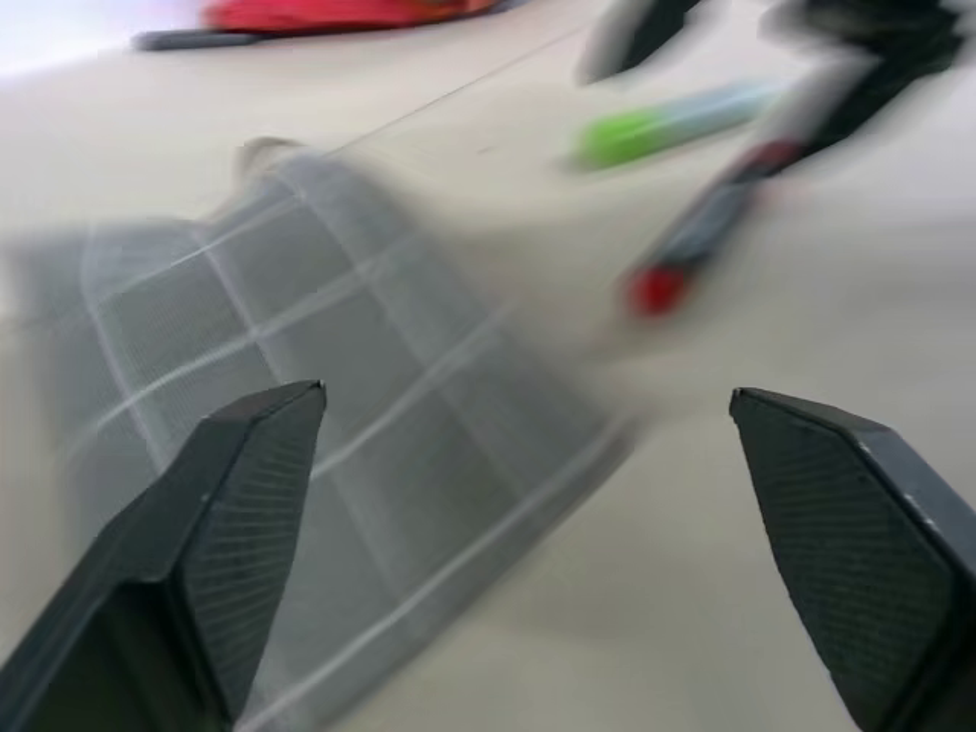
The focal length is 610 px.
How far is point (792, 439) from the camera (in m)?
0.083
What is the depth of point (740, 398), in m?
0.102
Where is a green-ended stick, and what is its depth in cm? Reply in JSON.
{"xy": [656, 124], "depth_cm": 29.4}
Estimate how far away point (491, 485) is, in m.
0.174
